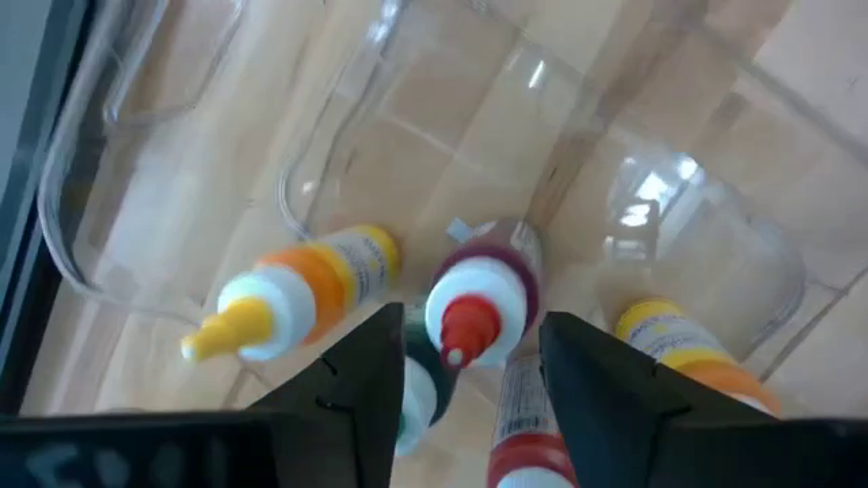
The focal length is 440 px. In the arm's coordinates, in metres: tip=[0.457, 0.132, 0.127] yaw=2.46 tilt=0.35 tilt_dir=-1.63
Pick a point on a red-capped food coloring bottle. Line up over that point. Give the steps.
Red-capped food coloring bottle: at (483, 298)
Spot straight below the gripper: (480, 321)
Gap right in the picture ~ 0.000 m
Gap up in the picture ~ 0.004 m
Picture right, in the arm's axes = (cos(yaw), sin(yaw)) = (cos(2.46), sin(2.46)) = (-0.777, 0.630)
Picture up, in the arm's axes = (-sin(yaw), cos(yaw)) = (-0.630, -0.777)
Move = gap right * picture right + gap up * picture up = 0.000 * (-0.777, 0.630) + 0.004 * (-0.630, -0.777) = (-0.003, -0.003) m
Goal = tip + move = (0.457, 0.132) + (-0.003, -0.003) = (0.454, 0.129) m
Length of the move = sqrt((-0.003)**2 + (-0.003)**2) = 0.004 m
Lined up already (within 0.02 m)? 0.004 < 0.02, so yes
